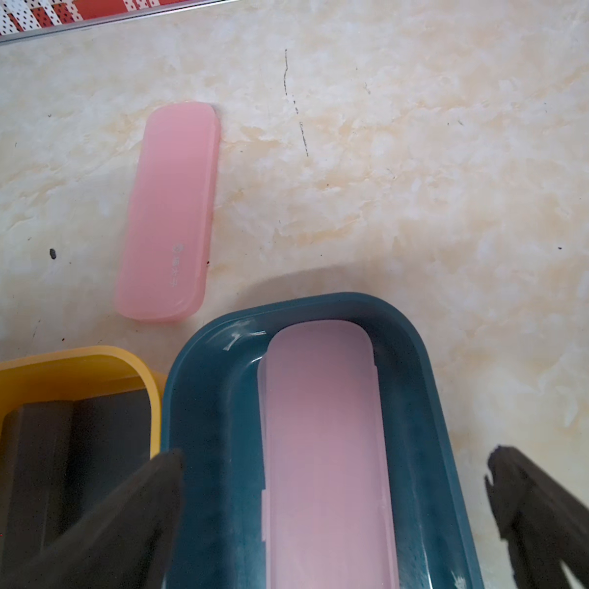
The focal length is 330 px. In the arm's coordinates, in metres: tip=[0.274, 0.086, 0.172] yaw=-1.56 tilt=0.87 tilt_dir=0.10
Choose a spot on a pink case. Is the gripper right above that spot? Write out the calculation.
Pink case: at (322, 434)
Where the gripper would land: (359, 459)
Error right in the image ≈ -0.025 m
Error up in the image ≈ 0.013 m
Image right, in the arm's axes = (cos(yaw), sin(yaw)) = (cos(-1.56), sin(-1.56)) = (0.011, -1.000)
Image up, in the arm's axes = (-sin(yaw), cos(yaw)) = (1.000, 0.011)
Move = error right × image right + error up × image up = -0.025 × (0.011, -1.000) + 0.013 × (1.000, 0.011) = (0.013, 0.025) m
Goal = tip + move = (0.274, 0.086) + (0.013, 0.025) = (0.287, 0.111) m
Distance to move = √(0.013² + 0.025²) = 0.028 m
Lined up (within 0.02 m)? 0.028 ≥ 0.02, so no
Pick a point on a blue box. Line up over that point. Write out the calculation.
Blue box: at (424, 369)
Where the gripper would land: (359, 459)
Error right in the image ≈ 0.041 m
Error up in the image ≈ 0.048 m
Image right, in the arm's axes = (cos(yaw), sin(yaw)) = (cos(-1.56), sin(-1.56)) = (0.011, -1.000)
Image up, in the arm's axes = (-sin(yaw), cos(yaw)) = (1.000, 0.011)
Move = error right × image right + error up × image up = 0.041 × (0.011, -1.000) + 0.048 × (1.000, 0.011) = (0.048, -0.040) m
Goal = tip + move = (0.274, 0.086) + (0.048, -0.040) = (0.322, 0.046) m
Distance to move = √(0.048² + (-0.040)²) = 0.062 m
Lined up to begin with (within 0.02 m)? 0.062 ≥ 0.02, so no
